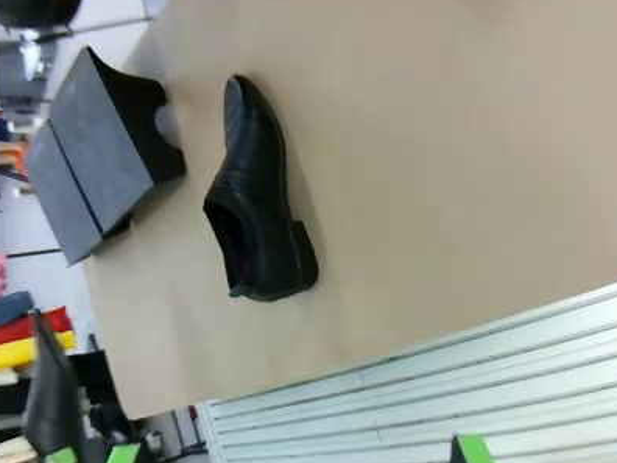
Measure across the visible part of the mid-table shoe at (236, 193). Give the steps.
True size ≈ 9.4 cm
Opposite edges: (204, 202), (285, 180)
Apparent size = sqrt((285 - 204)^2 + (202 - 180)^2) = 84 px
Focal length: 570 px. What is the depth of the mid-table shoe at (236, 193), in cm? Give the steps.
Depth = focal length * true size / apparent size = 570 * 9.4 / 84 = 63.8 cm
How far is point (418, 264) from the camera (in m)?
0.529
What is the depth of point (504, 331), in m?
0.613
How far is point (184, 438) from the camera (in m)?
2.795
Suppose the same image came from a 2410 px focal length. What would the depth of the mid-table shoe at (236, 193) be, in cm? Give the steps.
Depth = focal length * true size / apparent size = 2410 * 9.4 / 84 = 269.7 cm
